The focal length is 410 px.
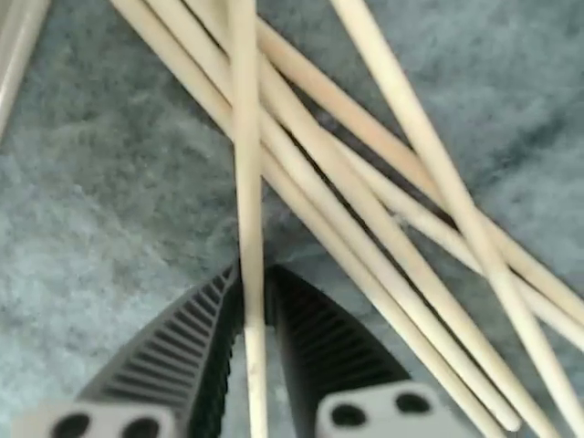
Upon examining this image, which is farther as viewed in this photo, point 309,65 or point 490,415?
point 490,415

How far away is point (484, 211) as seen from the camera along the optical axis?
0.108 meters

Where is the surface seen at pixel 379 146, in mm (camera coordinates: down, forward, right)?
(-18, 100, 22)

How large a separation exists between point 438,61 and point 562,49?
0.028 meters

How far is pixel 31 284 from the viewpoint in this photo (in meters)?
0.122

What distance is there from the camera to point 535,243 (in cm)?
11.0

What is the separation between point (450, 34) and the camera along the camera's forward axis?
9.5cm

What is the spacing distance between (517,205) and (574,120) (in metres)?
0.024

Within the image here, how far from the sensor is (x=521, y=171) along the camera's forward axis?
0.105m

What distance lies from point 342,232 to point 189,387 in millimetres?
51

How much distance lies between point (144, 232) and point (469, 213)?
0.086 metres

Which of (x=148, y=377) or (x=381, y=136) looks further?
(x=381, y=136)

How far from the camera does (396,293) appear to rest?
4.37 inches

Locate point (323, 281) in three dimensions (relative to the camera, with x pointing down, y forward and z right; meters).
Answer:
(0.017, 0.116, 0.009)

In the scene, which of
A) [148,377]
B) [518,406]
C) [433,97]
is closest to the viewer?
[148,377]

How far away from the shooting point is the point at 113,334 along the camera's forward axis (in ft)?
0.412

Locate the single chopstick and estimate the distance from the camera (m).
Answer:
(245, 182), 0.102 m

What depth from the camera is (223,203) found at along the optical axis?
110mm
